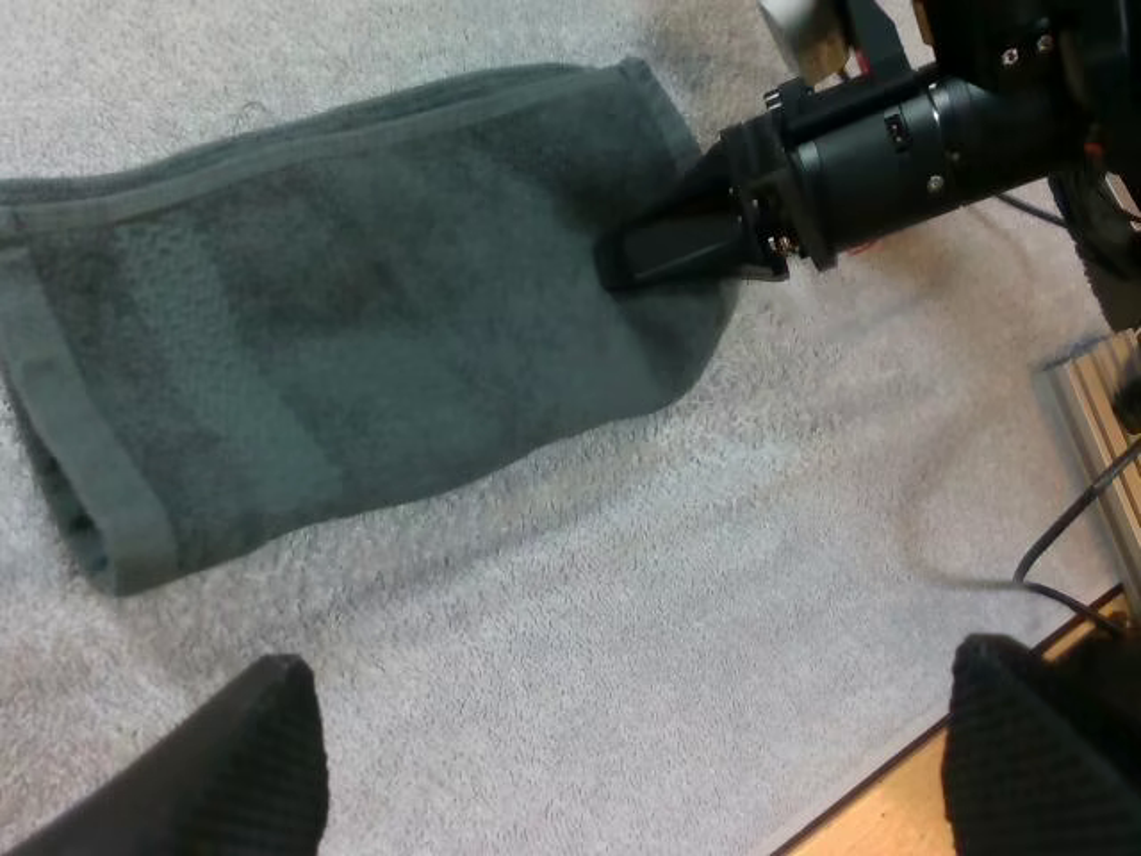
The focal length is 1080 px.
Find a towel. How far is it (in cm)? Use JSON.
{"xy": [339, 312], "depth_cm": 39.4}
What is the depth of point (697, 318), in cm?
47.8
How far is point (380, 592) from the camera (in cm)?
37.8
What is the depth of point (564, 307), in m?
0.45
